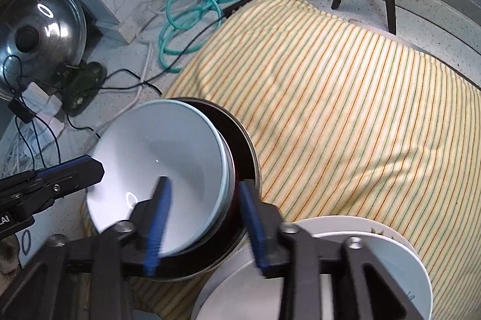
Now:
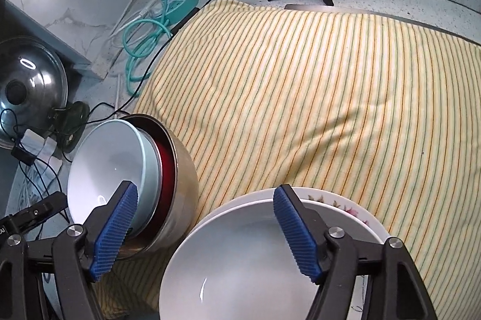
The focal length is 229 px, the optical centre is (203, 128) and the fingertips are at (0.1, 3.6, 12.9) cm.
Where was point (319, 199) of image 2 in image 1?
[380, 232]
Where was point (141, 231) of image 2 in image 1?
[200, 245]
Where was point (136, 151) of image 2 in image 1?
[201, 144]
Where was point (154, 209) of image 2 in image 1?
[221, 221]
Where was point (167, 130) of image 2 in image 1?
[241, 127]
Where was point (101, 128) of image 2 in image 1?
[151, 107]
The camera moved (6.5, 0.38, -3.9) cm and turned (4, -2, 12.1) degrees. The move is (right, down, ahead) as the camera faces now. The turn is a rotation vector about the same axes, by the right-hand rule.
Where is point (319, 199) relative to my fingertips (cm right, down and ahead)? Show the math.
Same point in image 1: (380, 232)
Lens distortion: too large to triangulate
Estimated depth ≈ 14.8 cm
Right of the camera ≈ 8.6 cm
Down from the camera ≈ 5.2 cm
From the fingertips = (right, down, depth) − fingertips = (8.6, 5.2, 14.8) − (0.1, 3.6, 12.9) = (8.5, 1.6, 1.9) cm
Between the fingers? no
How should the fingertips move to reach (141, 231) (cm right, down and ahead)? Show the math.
Same point in image 1: (200, 245)
Lens distortion: too large to triangulate
Estimated depth ≈ 16.1 cm
Right of the camera ≈ -4.8 cm
Down from the camera ≈ 8.0 cm
From the fingertips = (right, down, depth) − fingertips = (-4.8, 8.0, 16.1) − (0.1, 3.6, 12.9) = (-4.9, 4.4, 3.2) cm
Between the fingers? no
